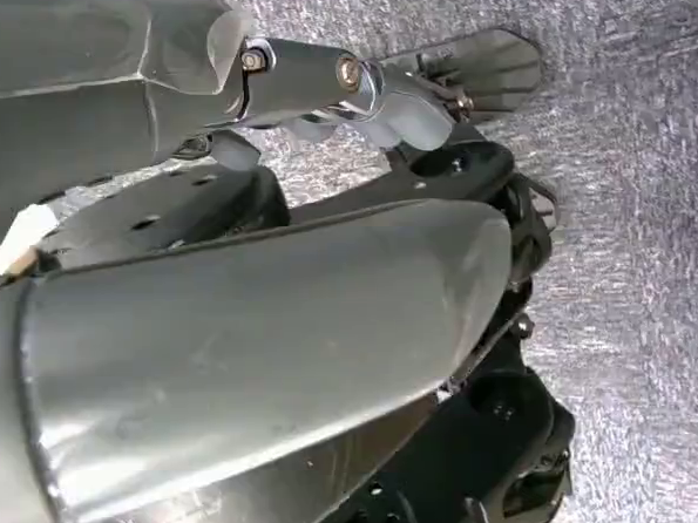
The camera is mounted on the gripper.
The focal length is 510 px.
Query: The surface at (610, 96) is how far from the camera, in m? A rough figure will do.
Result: 0.57 metres
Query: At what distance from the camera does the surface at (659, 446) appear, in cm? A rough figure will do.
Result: 79 centimetres
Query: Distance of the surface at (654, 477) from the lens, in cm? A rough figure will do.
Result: 82 centimetres
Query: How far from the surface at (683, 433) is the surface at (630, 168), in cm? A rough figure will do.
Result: 42 centimetres
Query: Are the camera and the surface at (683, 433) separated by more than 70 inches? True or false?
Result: False
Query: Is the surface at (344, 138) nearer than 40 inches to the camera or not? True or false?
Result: True
